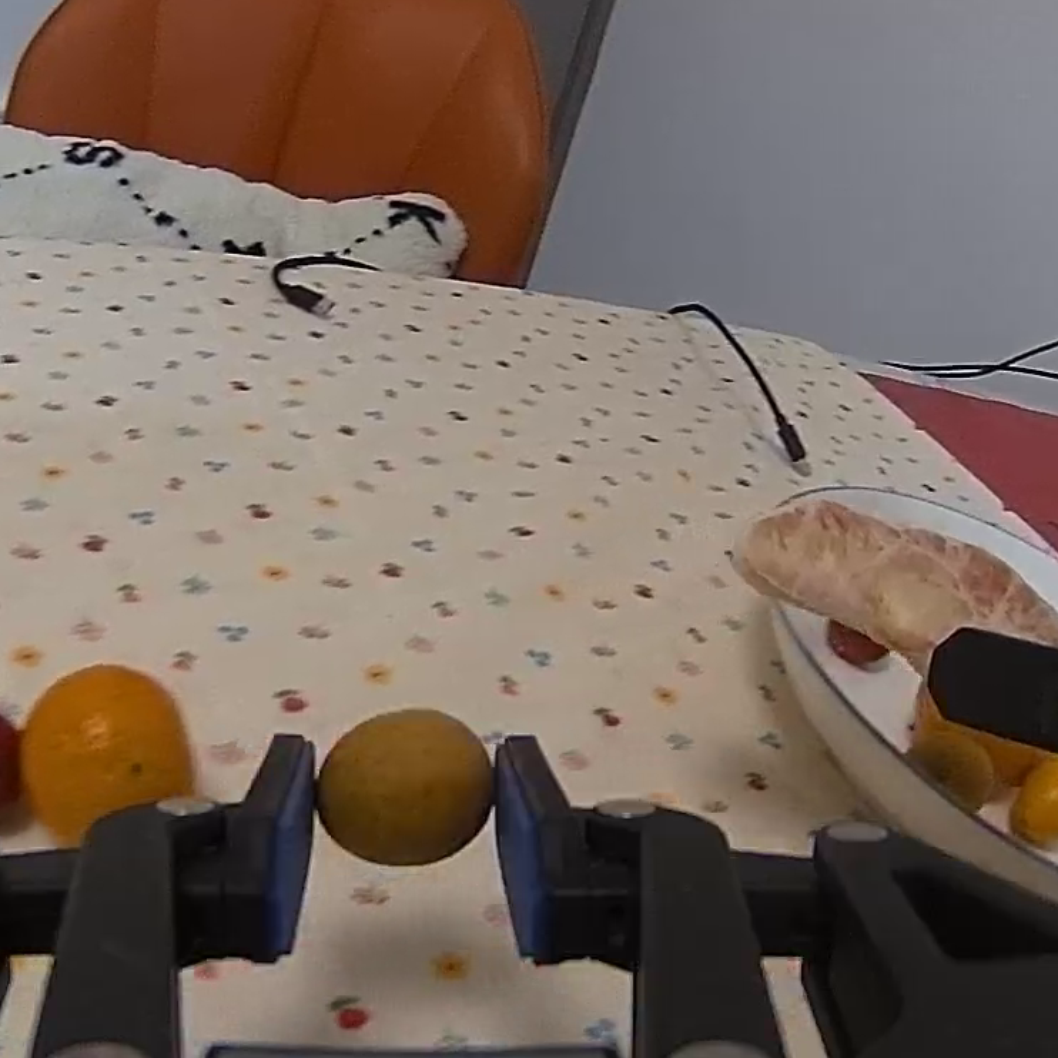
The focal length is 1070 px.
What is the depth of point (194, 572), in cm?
29.8
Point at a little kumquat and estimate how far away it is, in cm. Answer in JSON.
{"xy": [1051, 796], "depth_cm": 26.4}
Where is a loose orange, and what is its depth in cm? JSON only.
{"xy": [106, 750], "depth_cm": 19.0}
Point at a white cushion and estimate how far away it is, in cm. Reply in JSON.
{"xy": [181, 208], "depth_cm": 82.5}
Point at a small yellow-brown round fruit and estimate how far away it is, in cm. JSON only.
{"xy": [405, 789], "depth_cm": 14.7}
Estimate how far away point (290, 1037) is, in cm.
18.2
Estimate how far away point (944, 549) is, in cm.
20.7
